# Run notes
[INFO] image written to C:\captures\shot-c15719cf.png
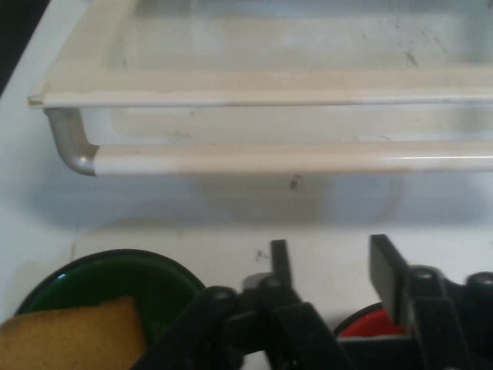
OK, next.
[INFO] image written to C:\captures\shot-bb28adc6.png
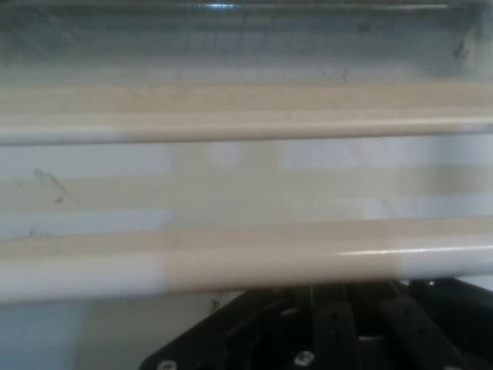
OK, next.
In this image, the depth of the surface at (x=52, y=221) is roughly 284 mm.
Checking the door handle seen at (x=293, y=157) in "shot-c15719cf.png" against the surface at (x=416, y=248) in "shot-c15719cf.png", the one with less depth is the door handle seen at (x=293, y=157) in "shot-c15719cf.png".
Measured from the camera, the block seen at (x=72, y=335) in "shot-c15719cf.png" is 318 mm away.
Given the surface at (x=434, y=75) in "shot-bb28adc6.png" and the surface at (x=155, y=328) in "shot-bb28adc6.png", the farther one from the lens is the surface at (x=434, y=75) in "shot-bb28adc6.png".
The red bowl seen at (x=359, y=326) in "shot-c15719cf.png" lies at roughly 307 mm from the camera.
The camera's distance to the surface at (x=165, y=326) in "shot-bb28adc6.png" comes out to 261 mm.
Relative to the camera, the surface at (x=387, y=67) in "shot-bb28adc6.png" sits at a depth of 356 mm.
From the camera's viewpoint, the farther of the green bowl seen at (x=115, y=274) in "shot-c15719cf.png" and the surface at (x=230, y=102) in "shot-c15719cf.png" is the green bowl seen at (x=115, y=274) in "shot-c15719cf.png".
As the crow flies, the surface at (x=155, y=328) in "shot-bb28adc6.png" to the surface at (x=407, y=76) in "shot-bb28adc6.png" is 254 mm.
